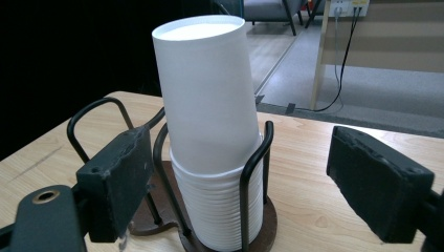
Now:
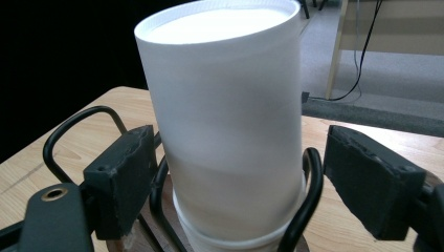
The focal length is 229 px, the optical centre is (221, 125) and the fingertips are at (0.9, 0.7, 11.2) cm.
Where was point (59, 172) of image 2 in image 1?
[80, 150]
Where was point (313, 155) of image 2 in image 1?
[269, 124]
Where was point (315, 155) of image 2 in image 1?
[270, 125]
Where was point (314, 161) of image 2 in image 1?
[268, 127]
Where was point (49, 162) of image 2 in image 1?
[73, 139]
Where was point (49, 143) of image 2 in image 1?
[71, 124]
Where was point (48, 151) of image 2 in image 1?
[71, 130]
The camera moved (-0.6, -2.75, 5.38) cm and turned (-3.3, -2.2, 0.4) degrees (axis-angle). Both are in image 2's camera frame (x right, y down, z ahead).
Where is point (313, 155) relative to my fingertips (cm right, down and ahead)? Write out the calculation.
Match in image 1: (269, 124)
Lens distortion: small
Corrected for the turn = (269, 124) rotated by (3.3, 2.2, -0.4) degrees = (278, 110)
Shift in y = 110 - 155 = -45 px
Pixels from centre = 110 - 125 = -15 px
Depth = (focal length * move down - pixels from centre * move ahead) / shift = (229 * (-2.75) - (-15) * 5.38) / (-45) = (-629.75 - (-80.7)) / (-45) = -549.05 / (-45) = 12.2 cm
Right of the camera = (x - centre x) * depth / focal length = (313 - 221) * 12.2 / 229 = 4.9 cm
Down from the camera = (y - centre y) * depth / focal length = (155 - 125) * 12.2 / 229 = 1.6 cm
Offset = (right, down, depth) - fingertips = (4.9, 1.6, 12.2) - (0.9, 0.7, 11.2) = (4.0, 0.9, 1.0) cm
Would the fingertips close on that exact spot? maybe
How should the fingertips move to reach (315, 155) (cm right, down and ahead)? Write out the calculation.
Match in image 1: (270, 125)
Lens distortion: small
Corrected for the turn = (270, 125) rotated by (3.3, 2.2, -0.4) degrees = (279, 111)
Shift in y = 111 - 155 = -44 px
Pixels from centre = 111 - 125 = -14 px
Depth = (focal length * move down - pixels from centre * move ahead) / shift = (229 * (-2.75) - (-14) * 5.38) / (-44) = (-629.75 - (-75.32)) / (-44) = -554.43 / (-44) = 12.6 cm
Right of the camera = (x - centre x) * depth / focal length = (315 - 221) * 12.6 / 229 = 5.2 cm
Down from the camera = (y - centre y) * depth / focal length = (155 - 125) * 12.6 / 229 = 1.7 cm
Offset = (right, down, depth) - fingertips = (5.2, 1.7, 12.6) - (0.9, 0.7, 11.2) = (4.3, 1.0, 1.4) cm
Would the fingertips close on that exact spot? maybe
